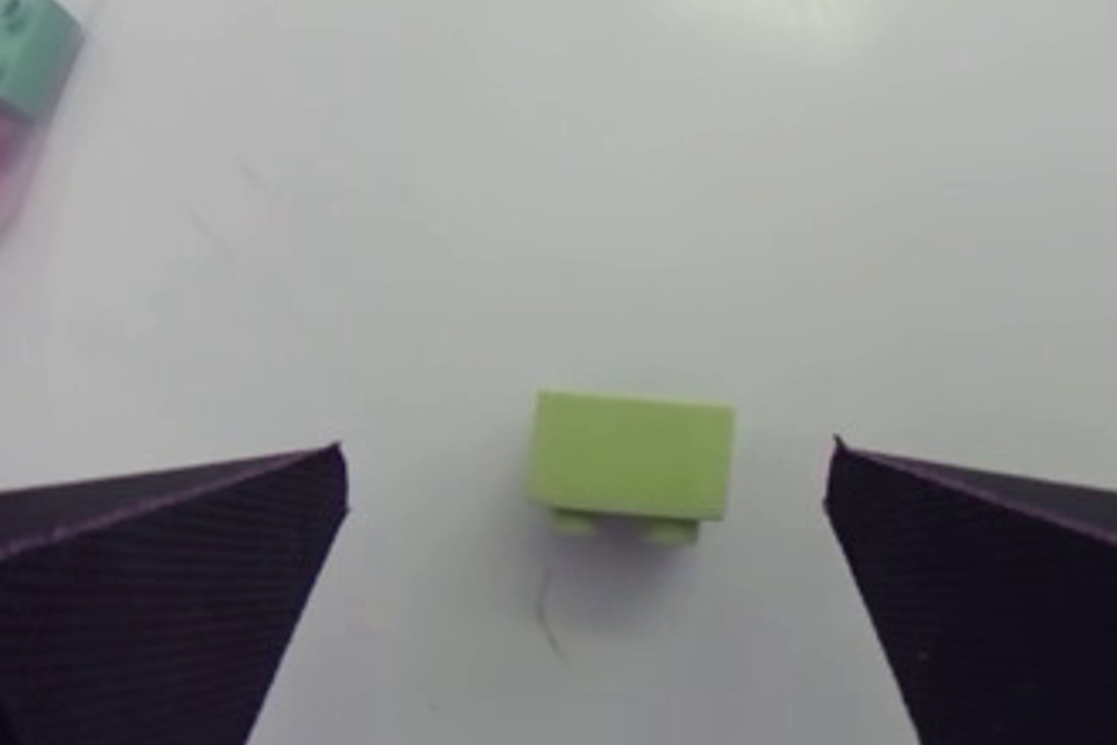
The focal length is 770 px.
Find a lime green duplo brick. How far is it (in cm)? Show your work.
Location: (631, 458)
Endpoints: (530, 457), (729, 477)
Apparent span = sqrt((729 - 530)^2 + (477 - 457)^2) = 200 px
True span: about 3.2 cm
Distance from the camera = focal length * true span / apparent span = 770 * 3.2 / 200 = 12.3 cm
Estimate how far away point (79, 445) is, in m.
0.155
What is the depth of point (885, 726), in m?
0.134
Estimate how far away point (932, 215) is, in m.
0.159
